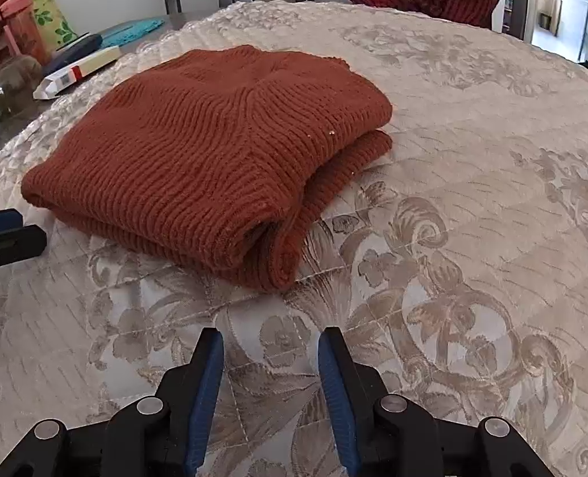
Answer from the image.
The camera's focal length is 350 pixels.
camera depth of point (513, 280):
130 mm
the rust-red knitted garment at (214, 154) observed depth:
138 mm
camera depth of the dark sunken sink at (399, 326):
no dark sunken sink in view
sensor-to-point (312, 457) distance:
94 mm
